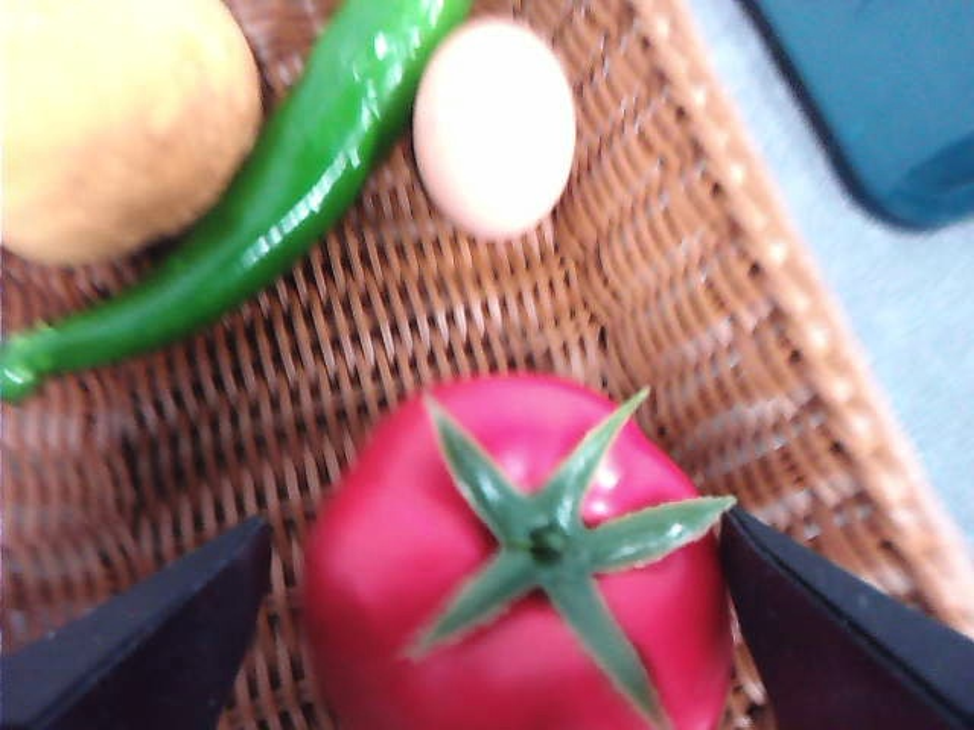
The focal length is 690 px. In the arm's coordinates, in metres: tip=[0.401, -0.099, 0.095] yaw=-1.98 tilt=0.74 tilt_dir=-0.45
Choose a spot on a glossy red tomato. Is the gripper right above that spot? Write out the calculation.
Glossy red tomato: pixel (518, 563)
Where the gripper would land: (504, 531)
Gap right in the picture ≈ 0.001 m
Gap up in the picture ≈ -0.007 m
Picture right, in the arm's axes = (cos(yaw), sin(yaw)) = (cos(-1.98), sin(-1.98)) = (-0.398, -0.917)
Picture up, in the arm's axes = (-sin(yaw), cos(yaw)) = (0.917, -0.398)
Move = gap right × picture right + gap up × picture up = 0.001 × (-0.398, -0.917) + (-0.007) × (0.917, -0.398) = (-0.007, 0.002) m
New position = tip + move = (0.401, -0.099) + (-0.007, 0.002) = (0.394, -0.097) m
Length of the move = √((-0.007)² + 0.002²) = 0.007 m
Lined up (within 0.02 m)? 0.007 < 0.02, so yes
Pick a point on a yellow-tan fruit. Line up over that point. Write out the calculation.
Yellow-tan fruit: pixel (113, 122)
Where the gripper would land: (504, 531)
Gap right in the picture ≈ -0.080 m
Gap up in the picture ≈ 0.082 m
Picture right, in the arm's axes = (cos(yaw), sin(yaw)) = (cos(-1.98), sin(-1.98)) = (-0.398, -0.917)
Picture up, in the arm's axes = (-sin(yaw), cos(yaw)) = (0.917, -0.398)
Move = gap right × picture right + gap up × picture up = -0.080 × (-0.398, -0.917) + 0.082 × (0.917, -0.398) = (0.107, 0.041) m
New position = tip + move = (0.401, -0.099) + (0.107, 0.041) = (0.508, -0.058) m
Length of the move = √(0.107² + 0.041²) = 0.115 m
Lined up before moving (within 0.02 m)? 0.115 ≥ 0.02, so no
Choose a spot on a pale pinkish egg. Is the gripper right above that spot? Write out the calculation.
Pale pinkish egg: pixel (496, 125)
Where the gripper would land: (504, 531)
Gap right in the picture ≈ -0.001 m
Gap up in the picture ≈ 0.104 m
Picture right, in the arm's axes = (cos(yaw), sin(yaw)) = (cos(-1.98), sin(-1.98)) = (-0.398, -0.917)
Picture up, in the arm's axes = (-sin(yaw), cos(yaw)) = (0.917, -0.398)
Move = gap right × picture right + gap up × picture up = -0.001 × (-0.398, -0.917) + 0.104 × (0.917, -0.398) = (0.096, -0.040) m
New position = tip + move = (0.401, -0.099) + (0.096, -0.040) = (0.497, -0.139) m
Length of the move = √(0.096² + (-0.040)²) = 0.104 m
Lined up (within 0.02 m)? 0.104 ≥ 0.02, so no
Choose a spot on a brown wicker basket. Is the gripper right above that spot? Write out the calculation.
Brown wicker basket: pixel (502, 306)
Where the gripper would land: (504, 531)
Gap right in the picture ≈ 0.003 m
Gap up in the picture ≈ 0.074 m
Picture right, in the arm's axes = (cos(yaw), sin(yaw)) = (cos(-1.98), sin(-1.98)) = (-0.398, -0.917)
Picture up, in the arm's axes = (-sin(yaw), cos(yaw)) = (0.917, -0.398)
Move = gap right × picture right + gap up × picture up = 0.003 × (-0.398, -0.917) + 0.074 × (0.917, -0.398) = (0.067, -0.032) m
New position = tip + move = (0.401, -0.099) + (0.067, -0.032) = (0.468, -0.131) m
Length of the move = √(0.067² + (-0.032)²) = 0.074 m
Lined up (within 0.02 m)? 0.074 ≥ 0.02, so no
